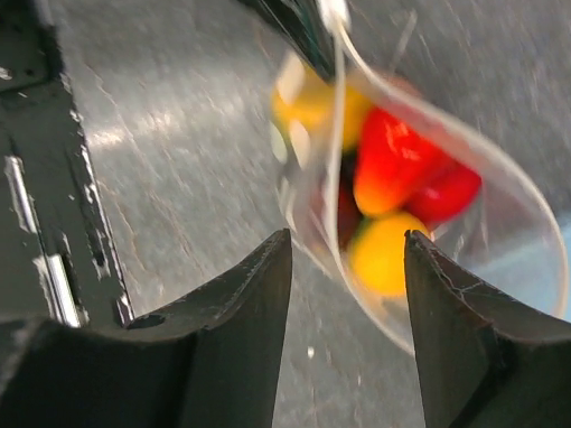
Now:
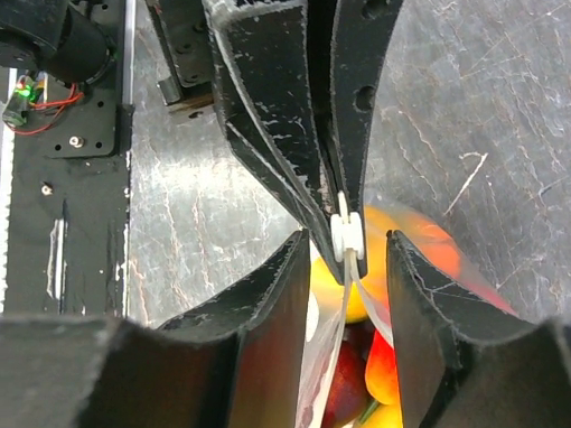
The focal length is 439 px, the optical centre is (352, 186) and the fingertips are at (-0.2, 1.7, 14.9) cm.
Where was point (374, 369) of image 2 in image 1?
[365, 181]
